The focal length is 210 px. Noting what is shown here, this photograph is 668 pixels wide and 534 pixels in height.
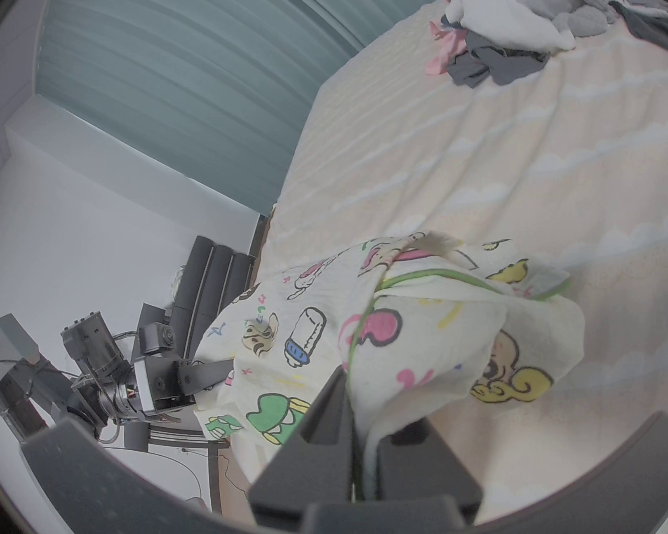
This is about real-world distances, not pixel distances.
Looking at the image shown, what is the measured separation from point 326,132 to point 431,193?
0.451m

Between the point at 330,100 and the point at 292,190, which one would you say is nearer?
the point at 292,190

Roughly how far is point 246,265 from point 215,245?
12.54 inches

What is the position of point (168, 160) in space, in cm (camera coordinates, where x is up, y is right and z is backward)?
(85.3, -141.9, -141.9)

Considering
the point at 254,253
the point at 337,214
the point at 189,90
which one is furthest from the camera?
the point at 254,253

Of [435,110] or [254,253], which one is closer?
[435,110]

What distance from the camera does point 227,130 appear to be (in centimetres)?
130.2

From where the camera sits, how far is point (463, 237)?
0.512 feet

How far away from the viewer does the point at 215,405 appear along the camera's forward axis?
0.544 ft

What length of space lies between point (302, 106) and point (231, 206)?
115.7cm

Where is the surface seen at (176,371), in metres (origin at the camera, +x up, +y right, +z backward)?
(-0.102, -0.153, -0.172)

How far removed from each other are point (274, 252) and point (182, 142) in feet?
5.393

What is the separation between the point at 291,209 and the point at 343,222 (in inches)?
8.98

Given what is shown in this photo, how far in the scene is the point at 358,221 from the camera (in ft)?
0.907

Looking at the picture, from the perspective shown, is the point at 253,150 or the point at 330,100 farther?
the point at 253,150

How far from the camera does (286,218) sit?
487mm

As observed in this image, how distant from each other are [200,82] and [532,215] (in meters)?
1.725

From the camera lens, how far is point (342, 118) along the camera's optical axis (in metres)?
0.471

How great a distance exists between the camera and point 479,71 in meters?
0.169

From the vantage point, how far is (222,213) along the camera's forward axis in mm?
1824

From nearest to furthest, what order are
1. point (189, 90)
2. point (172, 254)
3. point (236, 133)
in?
1. point (189, 90)
2. point (236, 133)
3. point (172, 254)

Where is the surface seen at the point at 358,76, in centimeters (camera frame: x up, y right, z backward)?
(63.2, 6.5, -54.6)

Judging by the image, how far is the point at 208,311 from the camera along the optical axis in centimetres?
152.2
